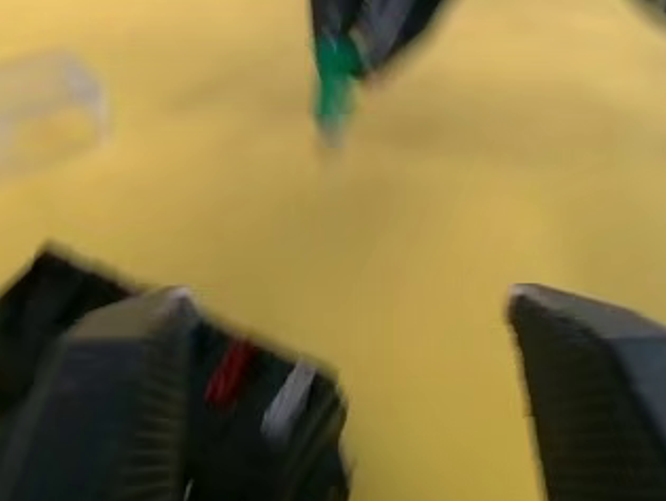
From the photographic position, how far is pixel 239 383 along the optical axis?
189 millimetres

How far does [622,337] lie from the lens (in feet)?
0.250

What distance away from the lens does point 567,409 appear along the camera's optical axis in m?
0.082

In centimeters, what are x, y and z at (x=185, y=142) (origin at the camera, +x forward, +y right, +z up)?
(30.6, -5.5, 4.0)

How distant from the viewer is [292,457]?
181 mm

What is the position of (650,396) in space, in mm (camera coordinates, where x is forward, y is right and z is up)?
(69, 25, -12)

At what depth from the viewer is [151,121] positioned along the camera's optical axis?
313 millimetres

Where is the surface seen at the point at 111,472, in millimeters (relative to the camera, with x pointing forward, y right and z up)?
(60, -16, -16)

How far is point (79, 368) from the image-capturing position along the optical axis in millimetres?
68

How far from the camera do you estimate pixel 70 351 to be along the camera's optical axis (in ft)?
0.230

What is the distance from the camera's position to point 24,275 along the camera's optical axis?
0.209 metres

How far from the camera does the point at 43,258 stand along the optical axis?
21.3 cm
